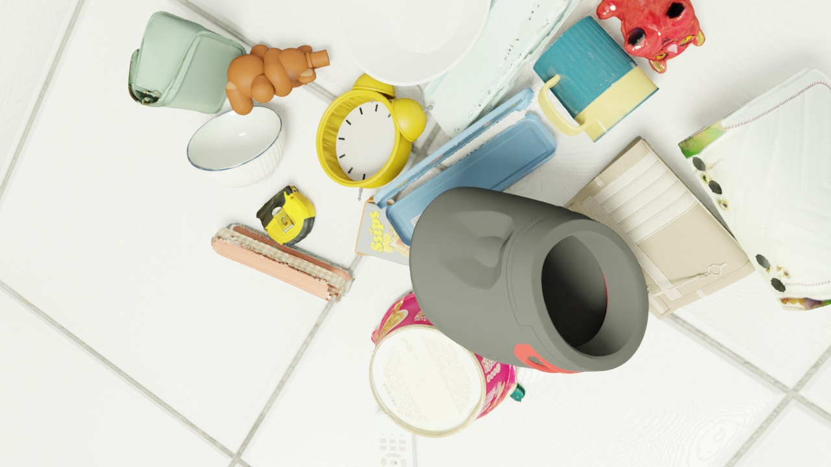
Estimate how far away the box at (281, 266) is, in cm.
76.7
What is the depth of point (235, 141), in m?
0.69
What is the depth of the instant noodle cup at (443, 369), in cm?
70.0
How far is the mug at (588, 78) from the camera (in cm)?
62.1
